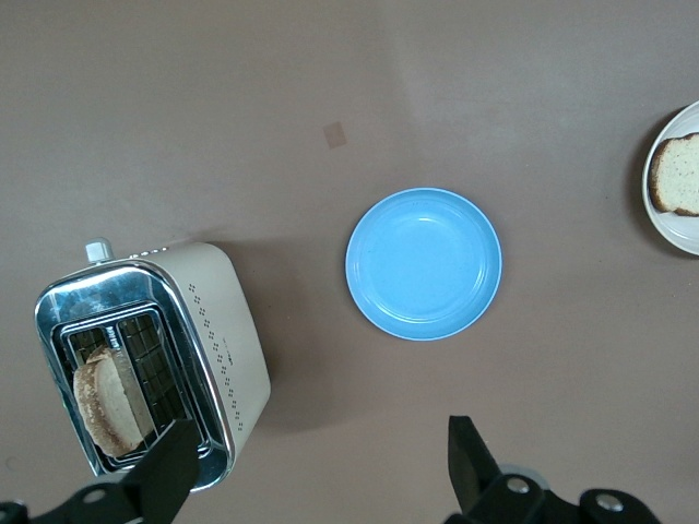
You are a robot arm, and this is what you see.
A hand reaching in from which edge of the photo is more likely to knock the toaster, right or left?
Left.

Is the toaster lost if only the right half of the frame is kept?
Yes.

